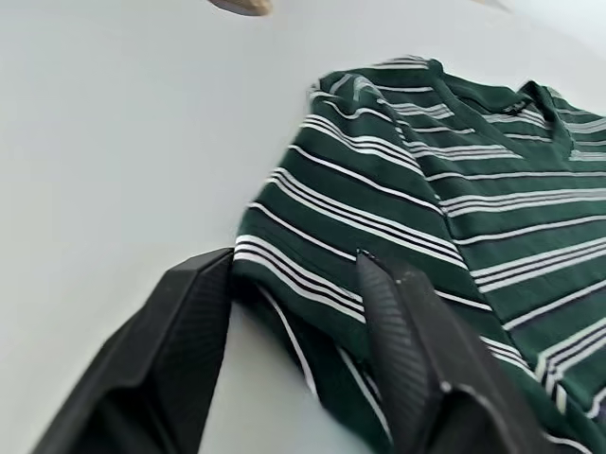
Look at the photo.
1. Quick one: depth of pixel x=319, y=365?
9.2 centimeters.
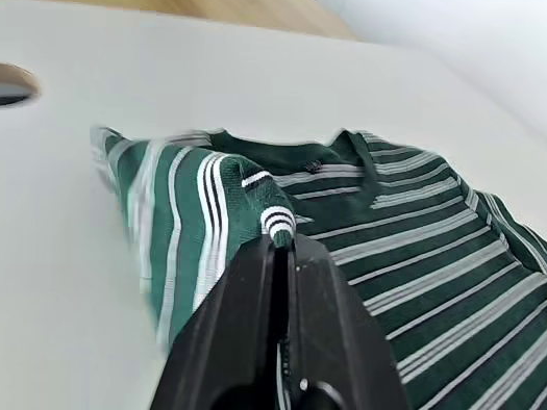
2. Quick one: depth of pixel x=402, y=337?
17.7 centimeters.
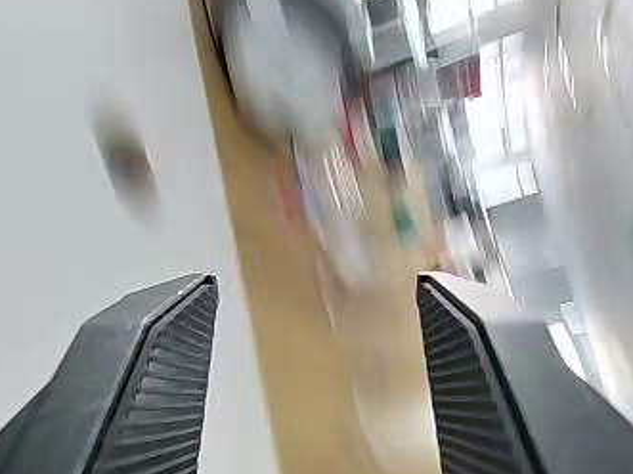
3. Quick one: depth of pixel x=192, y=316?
8.9 centimeters.
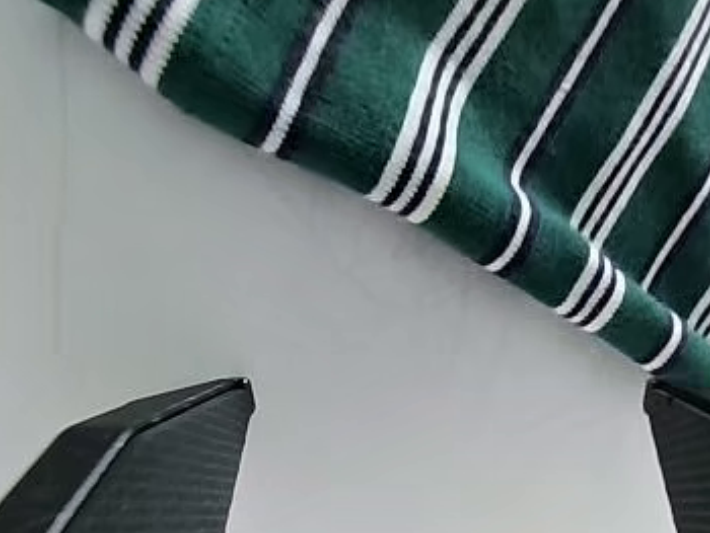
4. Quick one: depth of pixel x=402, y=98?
10.9 centimeters.
